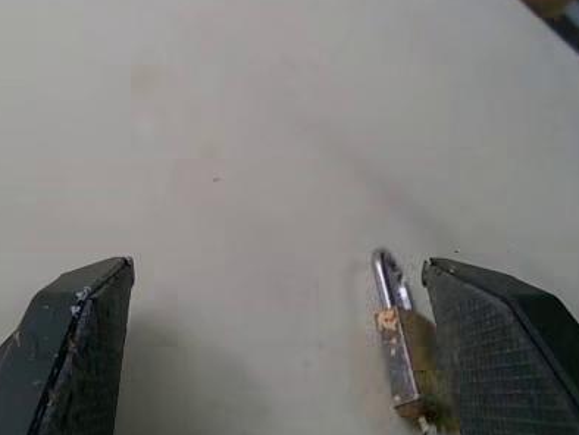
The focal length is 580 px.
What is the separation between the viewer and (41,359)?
0.06 m

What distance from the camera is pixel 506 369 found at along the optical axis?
7.9 centimetres

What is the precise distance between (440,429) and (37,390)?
0.09m

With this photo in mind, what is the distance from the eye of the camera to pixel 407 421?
4.94 inches

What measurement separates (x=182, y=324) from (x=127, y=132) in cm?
5.1

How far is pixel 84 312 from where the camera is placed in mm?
71

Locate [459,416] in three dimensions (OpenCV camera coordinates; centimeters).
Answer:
(2.6, 3.1, 9.1)

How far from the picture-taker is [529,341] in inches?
2.89

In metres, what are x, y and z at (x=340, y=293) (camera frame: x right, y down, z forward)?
(0.012, 0.018, 0.139)

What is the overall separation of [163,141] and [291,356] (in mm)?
60

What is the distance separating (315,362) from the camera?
4.79 inches

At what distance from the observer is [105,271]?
0.08m

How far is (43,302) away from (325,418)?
0.211 feet

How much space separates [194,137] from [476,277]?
80mm

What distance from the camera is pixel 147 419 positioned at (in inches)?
3.62

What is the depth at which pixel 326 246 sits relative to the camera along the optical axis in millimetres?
147

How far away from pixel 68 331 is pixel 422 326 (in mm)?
86

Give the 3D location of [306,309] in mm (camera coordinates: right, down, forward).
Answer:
(4, 20, 129)
